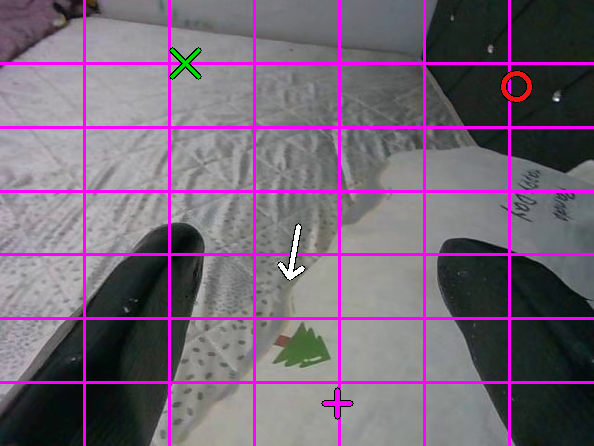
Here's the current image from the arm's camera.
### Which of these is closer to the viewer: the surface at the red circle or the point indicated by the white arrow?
point indicated by the white arrow

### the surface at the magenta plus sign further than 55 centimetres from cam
no

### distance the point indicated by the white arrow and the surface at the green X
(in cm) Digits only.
72.6

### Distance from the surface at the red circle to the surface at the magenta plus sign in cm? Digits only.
68.9

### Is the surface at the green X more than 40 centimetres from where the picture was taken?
yes

